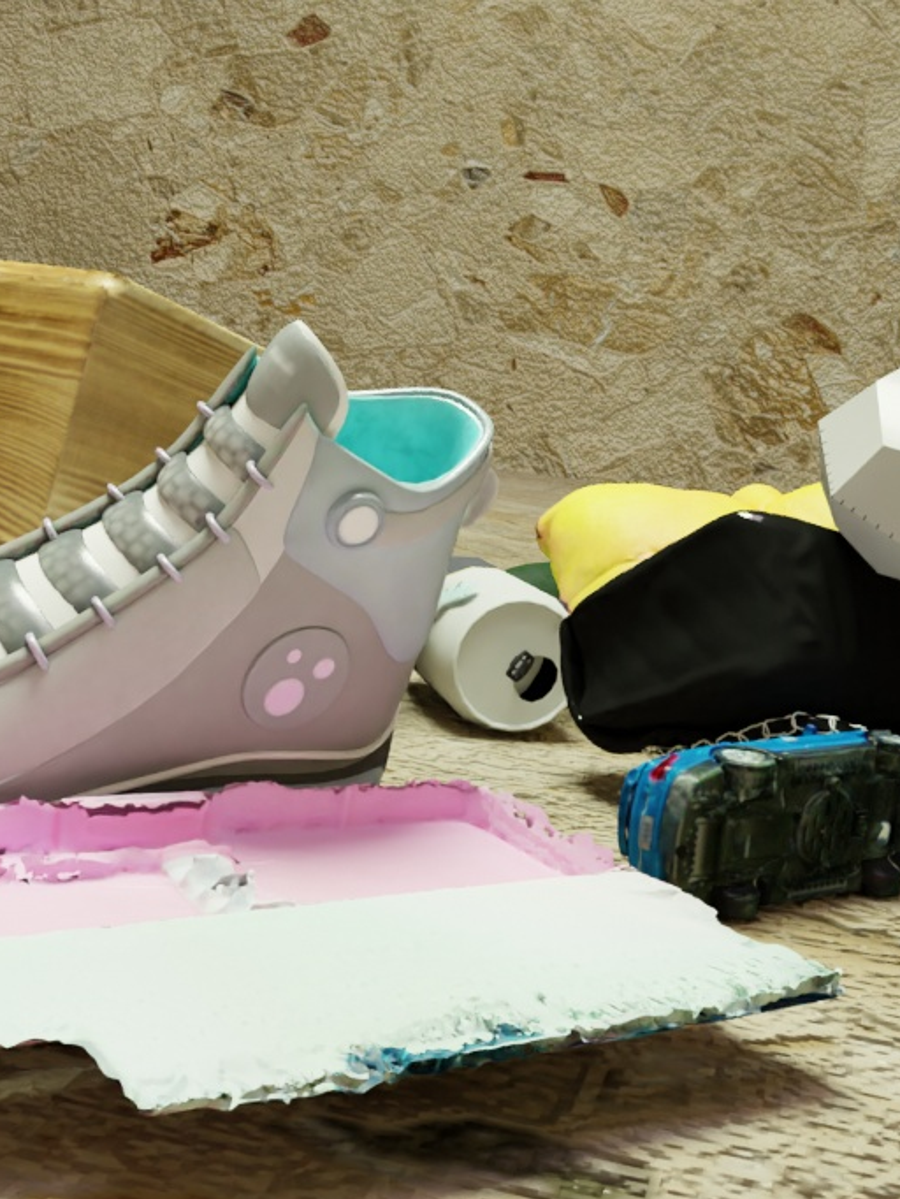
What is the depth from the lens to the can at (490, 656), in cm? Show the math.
Edge pixels: (490, 566), (490, 729)
Physical size parallel to the image plane: about 7.4 cm
Size in the image = 729 - 566 = 163 px
Focal length: about 1610 px
Depth = focal length * physical size / size in the image = 1610 * 7.4 / 163 = 73.1 cm
